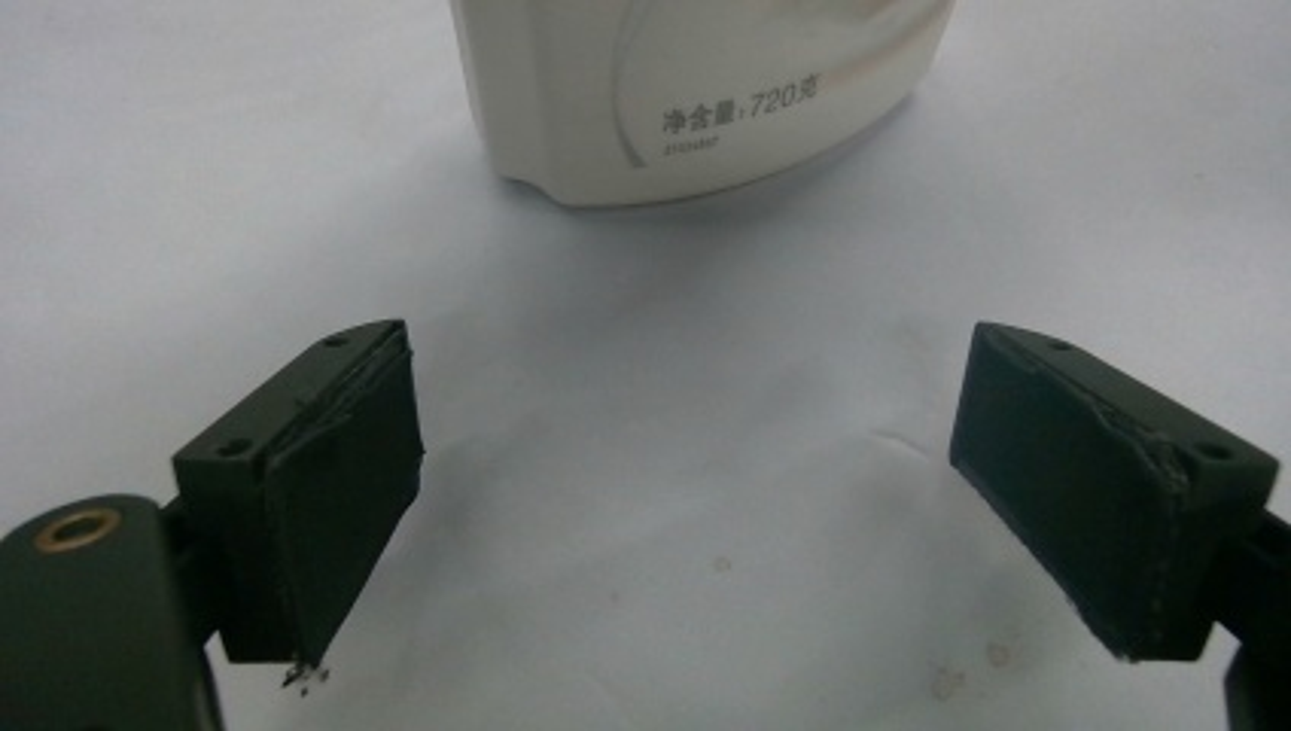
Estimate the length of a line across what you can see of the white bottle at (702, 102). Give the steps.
Physical size ≈ 8.8 cm
Edges: (473, 102), (896, 102)
Apparent size = 896 - 473 = 423 px
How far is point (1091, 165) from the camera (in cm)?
13.9
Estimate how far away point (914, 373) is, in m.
0.120
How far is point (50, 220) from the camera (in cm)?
14.1
